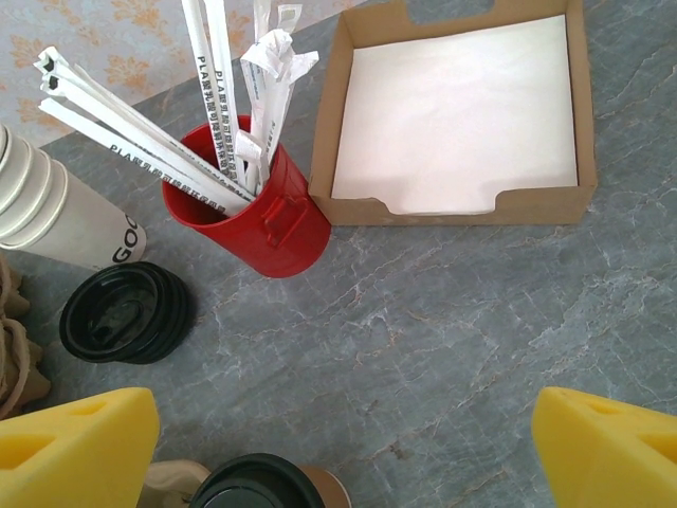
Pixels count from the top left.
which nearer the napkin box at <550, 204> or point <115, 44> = napkin box at <550, 204>
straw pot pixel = <266, 228>
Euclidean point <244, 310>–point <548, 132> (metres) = 0.302
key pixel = no key visible
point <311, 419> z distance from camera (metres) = 0.325
